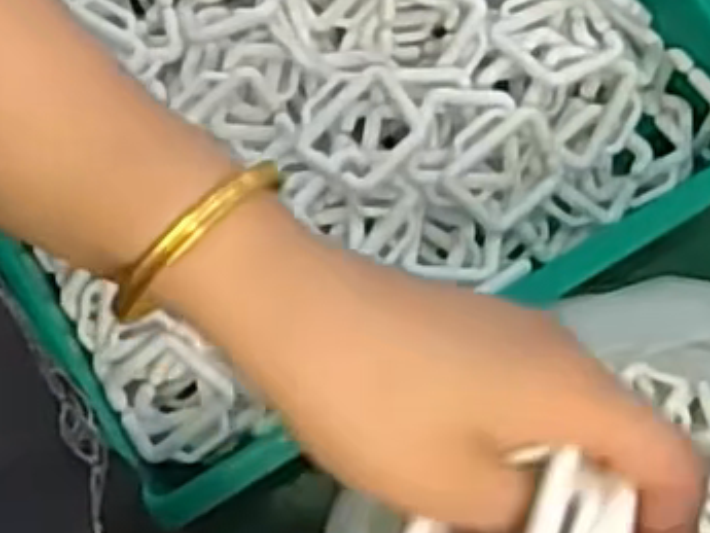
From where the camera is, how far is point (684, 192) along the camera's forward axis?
54.8 cm

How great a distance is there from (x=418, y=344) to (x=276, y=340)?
3.7cm

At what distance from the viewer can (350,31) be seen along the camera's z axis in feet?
1.86

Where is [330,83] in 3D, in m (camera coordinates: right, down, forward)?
(-0.011, -0.082, 0.549)

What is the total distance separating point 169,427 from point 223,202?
0.784 feet

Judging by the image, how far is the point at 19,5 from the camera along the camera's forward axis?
33.4cm

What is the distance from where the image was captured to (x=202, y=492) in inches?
20.55

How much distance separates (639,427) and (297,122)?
0.905 feet

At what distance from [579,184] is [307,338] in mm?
300

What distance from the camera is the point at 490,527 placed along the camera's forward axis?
0.33 m

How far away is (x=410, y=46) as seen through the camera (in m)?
0.58

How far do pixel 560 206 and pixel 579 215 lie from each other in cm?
1.0

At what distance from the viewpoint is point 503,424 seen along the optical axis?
12.76 inches

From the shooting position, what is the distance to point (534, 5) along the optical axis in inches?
22.39

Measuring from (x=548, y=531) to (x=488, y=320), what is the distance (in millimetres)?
56

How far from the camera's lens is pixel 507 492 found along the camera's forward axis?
12.88 inches

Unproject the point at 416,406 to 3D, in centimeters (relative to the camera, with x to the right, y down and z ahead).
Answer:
(1.6, 3.6, 32.3)

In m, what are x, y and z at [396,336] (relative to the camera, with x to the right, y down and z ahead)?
(0.010, 0.018, 0.322)
